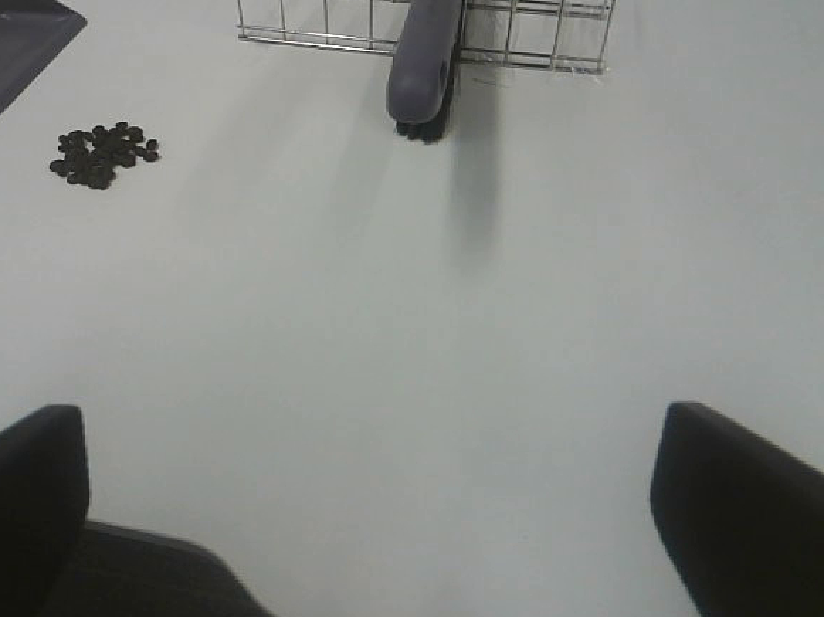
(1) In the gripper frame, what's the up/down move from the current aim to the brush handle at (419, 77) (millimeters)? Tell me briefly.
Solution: Just 37 millimeters up.
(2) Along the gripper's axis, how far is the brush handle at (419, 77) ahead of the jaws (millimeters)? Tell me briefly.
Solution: 250 millimeters in the pointing direction.
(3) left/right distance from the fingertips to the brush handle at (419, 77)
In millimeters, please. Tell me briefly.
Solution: 28 millimeters right, approximately.
